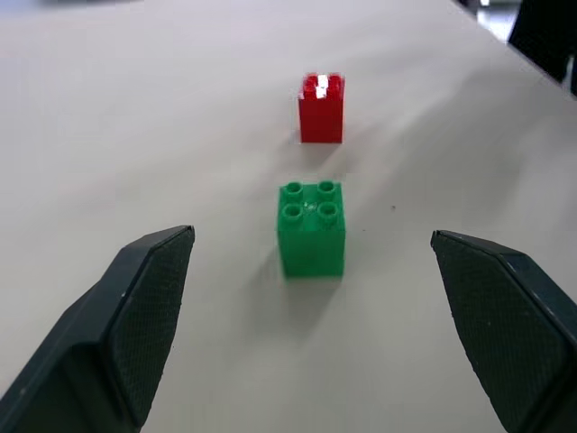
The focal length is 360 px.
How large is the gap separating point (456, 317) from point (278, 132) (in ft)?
0.774

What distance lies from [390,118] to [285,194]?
0.160 meters

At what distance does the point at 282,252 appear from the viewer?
0.569ft

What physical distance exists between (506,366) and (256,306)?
4.78 inches

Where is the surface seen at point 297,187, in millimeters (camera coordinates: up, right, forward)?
(16, 5, 185)

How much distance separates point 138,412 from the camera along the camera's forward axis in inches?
2.61

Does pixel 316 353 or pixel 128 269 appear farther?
pixel 316 353

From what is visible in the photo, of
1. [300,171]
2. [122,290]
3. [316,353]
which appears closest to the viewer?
[122,290]

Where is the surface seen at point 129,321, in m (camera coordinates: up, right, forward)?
(-0.018, -0.028, 0.062)

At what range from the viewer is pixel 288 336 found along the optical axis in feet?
0.527

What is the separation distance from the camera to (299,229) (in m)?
0.163

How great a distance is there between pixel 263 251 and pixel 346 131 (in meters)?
0.139

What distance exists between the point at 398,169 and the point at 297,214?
0.110 m

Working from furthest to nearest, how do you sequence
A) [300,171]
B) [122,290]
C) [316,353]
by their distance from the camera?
[300,171], [316,353], [122,290]

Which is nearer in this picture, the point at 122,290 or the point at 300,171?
the point at 122,290

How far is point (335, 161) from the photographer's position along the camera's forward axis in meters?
0.262

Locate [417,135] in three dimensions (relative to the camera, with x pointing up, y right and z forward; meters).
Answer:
(0.064, 0.100, 0.273)

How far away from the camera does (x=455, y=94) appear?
314 mm

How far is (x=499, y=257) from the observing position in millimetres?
75

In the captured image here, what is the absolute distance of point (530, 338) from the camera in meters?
0.064

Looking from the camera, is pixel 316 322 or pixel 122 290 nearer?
pixel 122 290

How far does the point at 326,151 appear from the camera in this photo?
0.273 meters
